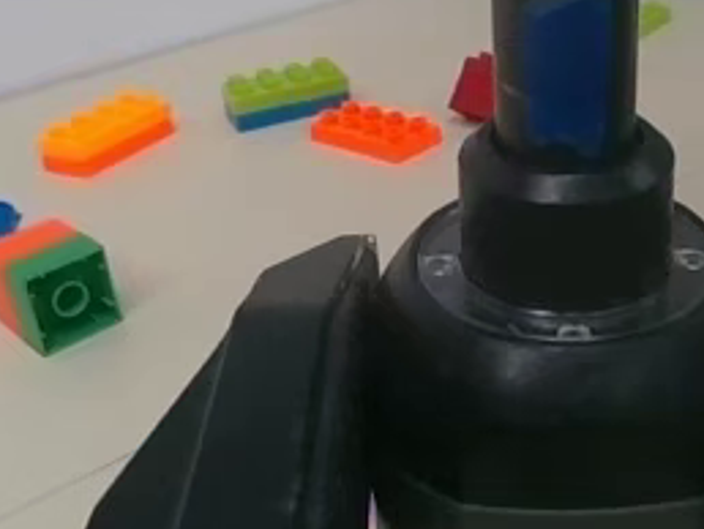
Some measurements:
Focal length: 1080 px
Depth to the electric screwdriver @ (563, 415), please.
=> 75 mm.
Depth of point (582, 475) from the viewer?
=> 76 mm.
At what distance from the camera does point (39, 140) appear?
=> 575 mm.
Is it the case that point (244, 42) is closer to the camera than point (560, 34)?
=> No.
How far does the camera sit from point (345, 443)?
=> 75 mm.
